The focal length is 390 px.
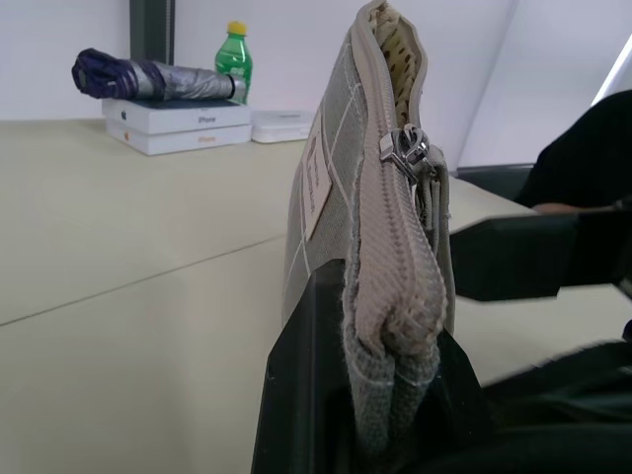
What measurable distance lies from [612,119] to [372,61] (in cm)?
92.6

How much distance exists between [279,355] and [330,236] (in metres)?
0.053

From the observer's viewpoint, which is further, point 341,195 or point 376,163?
point 341,195

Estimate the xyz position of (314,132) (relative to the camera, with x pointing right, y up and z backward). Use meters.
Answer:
(0.000, 0.039, -0.142)

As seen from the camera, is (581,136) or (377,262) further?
(581,136)

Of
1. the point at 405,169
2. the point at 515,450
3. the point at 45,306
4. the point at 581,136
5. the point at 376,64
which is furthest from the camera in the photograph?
the point at 581,136

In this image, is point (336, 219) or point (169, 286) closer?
point (336, 219)

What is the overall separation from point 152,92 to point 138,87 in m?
0.018

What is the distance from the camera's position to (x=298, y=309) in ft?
0.237

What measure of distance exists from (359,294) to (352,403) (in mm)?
16

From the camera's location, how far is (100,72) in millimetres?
421

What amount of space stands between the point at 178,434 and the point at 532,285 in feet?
0.516

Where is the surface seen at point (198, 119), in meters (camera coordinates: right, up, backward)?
(-0.147, 0.151, -0.493)

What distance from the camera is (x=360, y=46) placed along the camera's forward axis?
11.3 centimetres

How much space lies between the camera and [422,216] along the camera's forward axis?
0.079m

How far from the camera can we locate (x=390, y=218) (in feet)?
0.213

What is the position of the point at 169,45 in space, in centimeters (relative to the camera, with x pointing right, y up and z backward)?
(-31.0, 41.2, -82.4)

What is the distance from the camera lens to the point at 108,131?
0.489 meters

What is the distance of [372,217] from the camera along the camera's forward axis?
68 mm

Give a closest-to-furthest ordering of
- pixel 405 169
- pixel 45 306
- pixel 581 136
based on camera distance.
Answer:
pixel 405 169 → pixel 45 306 → pixel 581 136

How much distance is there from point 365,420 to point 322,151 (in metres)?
0.092

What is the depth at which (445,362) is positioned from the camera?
6.4cm

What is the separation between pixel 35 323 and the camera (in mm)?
210
